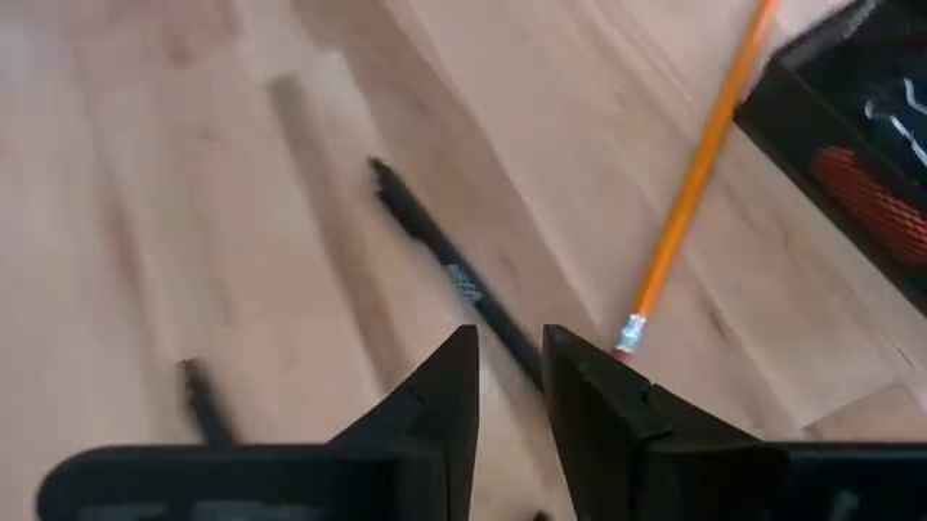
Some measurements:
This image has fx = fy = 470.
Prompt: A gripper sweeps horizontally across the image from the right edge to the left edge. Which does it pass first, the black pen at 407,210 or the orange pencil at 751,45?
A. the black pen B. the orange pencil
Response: B. the orange pencil

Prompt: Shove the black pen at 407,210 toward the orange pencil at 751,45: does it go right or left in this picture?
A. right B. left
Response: A. right

